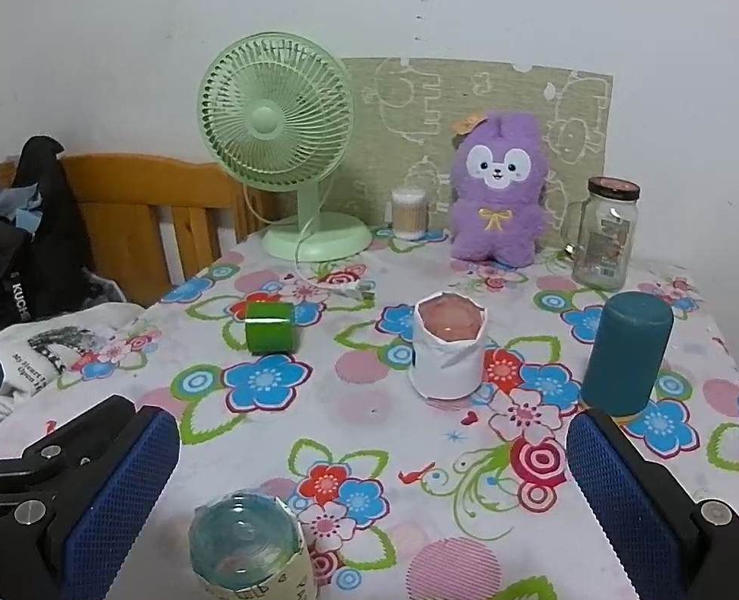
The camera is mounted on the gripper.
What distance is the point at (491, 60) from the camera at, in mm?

615 millimetres.

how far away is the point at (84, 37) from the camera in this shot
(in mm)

790 millimetres.

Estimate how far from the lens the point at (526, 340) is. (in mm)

481 millimetres.

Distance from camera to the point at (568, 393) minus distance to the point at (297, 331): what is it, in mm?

-108 millimetres.

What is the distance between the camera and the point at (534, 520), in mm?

283 millimetres.

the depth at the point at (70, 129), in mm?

917 millimetres.

